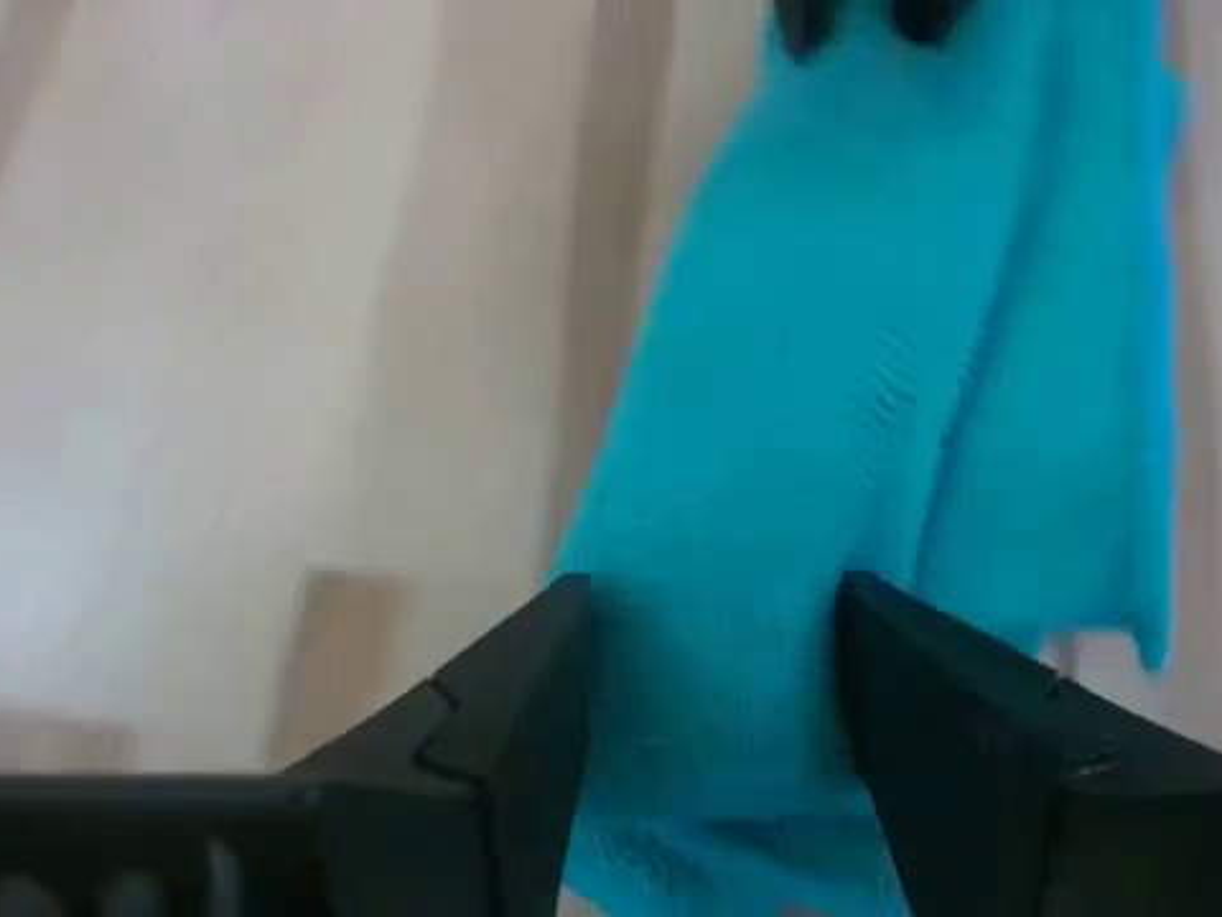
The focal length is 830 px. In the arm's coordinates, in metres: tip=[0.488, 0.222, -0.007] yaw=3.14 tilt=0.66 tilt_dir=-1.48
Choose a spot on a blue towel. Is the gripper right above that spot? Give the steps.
Blue towel: at (894, 411)
Spot straight below the gripper: (711, 603)
Error right in the image ≈ 0.027 m
Error up in the image ≈ 0.027 m
Image right, in the arm's axes = (cos(yaw), sin(yaw)) = (cos(3.14), sin(3.14)) = (-1.000, 0.002)
Image up, in the arm's axes = (-sin(yaw), cos(yaw)) = (-0.002, -1.000)
Move = error right · image right + error up · image up = 0.027 · (-1.000, 0.002) + 0.027 · (-0.002, -1.000) = (-0.027, -0.027) m
Target = tip + move = (0.488, 0.222) + (-0.027, -0.027) = (0.461, 0.195) m
Distance to move = √((-0.027)² + (-0.027)²) = 0.038 m
Lined up (within 0.02 m)? 0.038 ≥ 0.02, so no
